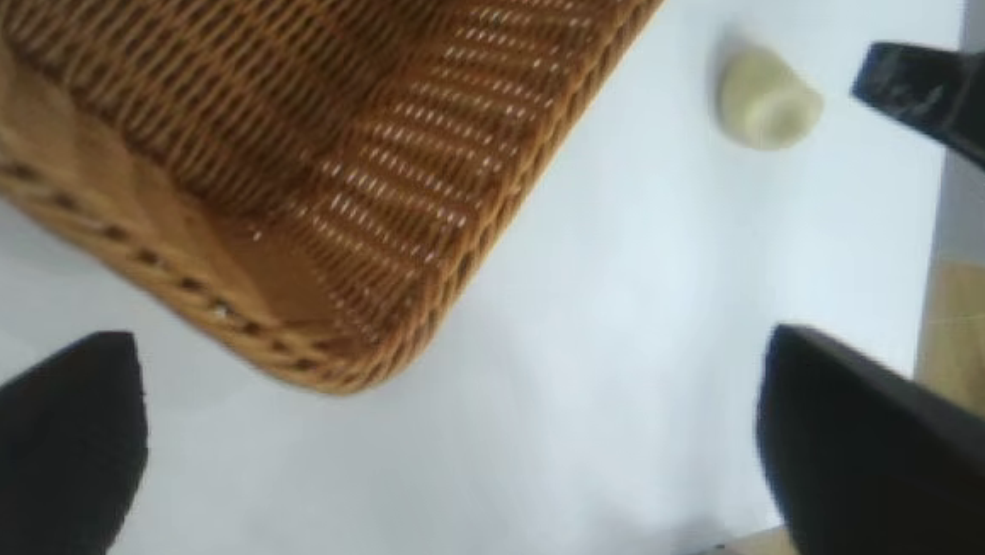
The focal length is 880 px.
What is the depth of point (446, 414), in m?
0.415
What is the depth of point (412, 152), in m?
0.318
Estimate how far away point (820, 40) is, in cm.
55.5
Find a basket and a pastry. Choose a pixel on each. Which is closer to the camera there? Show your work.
Basket: at (470, 247), depth ≈ 27.9 cm
Pastry: at (766, 99), depth ≈ 49.0 cm
Comparison: 27.9 < 49.0
Answer: basket
